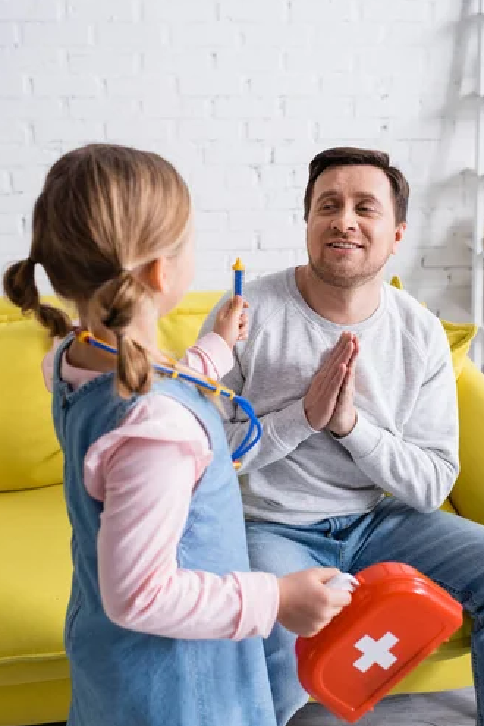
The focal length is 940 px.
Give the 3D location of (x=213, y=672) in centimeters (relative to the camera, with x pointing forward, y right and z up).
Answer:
(112, -3, -37)

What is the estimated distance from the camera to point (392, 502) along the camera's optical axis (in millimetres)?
1743

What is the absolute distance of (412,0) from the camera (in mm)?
3366

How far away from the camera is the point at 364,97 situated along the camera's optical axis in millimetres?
3436

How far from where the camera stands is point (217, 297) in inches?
87.3

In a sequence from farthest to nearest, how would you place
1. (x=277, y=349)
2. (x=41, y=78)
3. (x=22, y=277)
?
(x=41, y=78)
(x=277, y=349)
(x=22, y=277)

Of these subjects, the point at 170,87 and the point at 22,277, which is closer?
the point at 22,277

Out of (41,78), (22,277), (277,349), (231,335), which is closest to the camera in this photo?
(22,277)

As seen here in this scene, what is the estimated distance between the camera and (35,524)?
1.85 meters

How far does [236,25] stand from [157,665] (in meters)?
2.71

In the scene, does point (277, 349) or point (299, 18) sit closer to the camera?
point (277, 349)

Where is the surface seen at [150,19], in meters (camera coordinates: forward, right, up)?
(3.28, -0.32, 1.20)

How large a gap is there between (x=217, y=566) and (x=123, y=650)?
5.7 inches

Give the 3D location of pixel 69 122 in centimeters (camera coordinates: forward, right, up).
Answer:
(335, -61, 86)

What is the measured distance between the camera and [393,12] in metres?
3.37

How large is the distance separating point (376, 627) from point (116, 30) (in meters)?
2.62

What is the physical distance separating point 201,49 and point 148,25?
20 cm

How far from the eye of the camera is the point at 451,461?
169 cm

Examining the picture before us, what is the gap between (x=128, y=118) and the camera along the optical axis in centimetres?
336

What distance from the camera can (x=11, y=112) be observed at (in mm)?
3327

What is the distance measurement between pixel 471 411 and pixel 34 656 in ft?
3.22

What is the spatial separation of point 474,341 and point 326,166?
1969mm

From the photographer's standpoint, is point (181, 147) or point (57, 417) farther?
point (181, 147)
